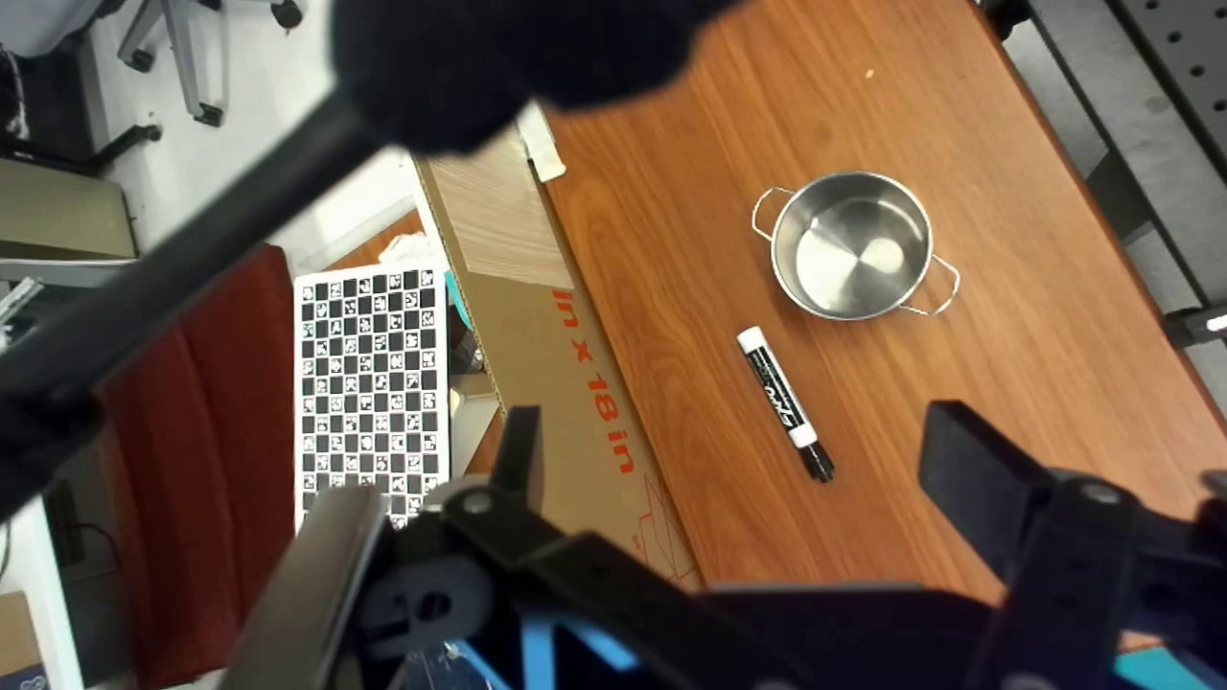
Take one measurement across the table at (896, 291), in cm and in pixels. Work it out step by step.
Physical size ≈ 34.9 cm
Edges: (634, 405), (1094, 205)
Apparent size = sqrt((1094 - 634)^2 + (405 - 205)^2) = 502 px
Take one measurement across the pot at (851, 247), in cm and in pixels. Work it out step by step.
Physical size ≈ 10.3 cm
Edges: (851, 173), (859, 319)
Apparent size = sqrt((859 - 851)^2 + (319 - 173)^2) = 146 px
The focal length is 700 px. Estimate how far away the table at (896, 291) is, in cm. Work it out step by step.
Depth = focal length * physical size / apparent size = 700 * 34.9 / 502 = 48.7 cm
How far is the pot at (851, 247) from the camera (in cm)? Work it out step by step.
Depth = focal length * physical size / apparent size = 700 * 10.3 / 146 = 49.4 cm
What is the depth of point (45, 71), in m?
2.411
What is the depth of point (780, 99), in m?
0.545
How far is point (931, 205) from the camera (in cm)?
49.2
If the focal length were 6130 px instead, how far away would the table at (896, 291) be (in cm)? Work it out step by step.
Depth = focal length * physical size / apparent size = 6130 * 34.9 / 502 = 426.2 cm
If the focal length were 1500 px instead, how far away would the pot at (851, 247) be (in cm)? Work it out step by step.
Depth = focal length * physical size / apparent size = 1500 * 10.3 / 146 = 105.8 cm
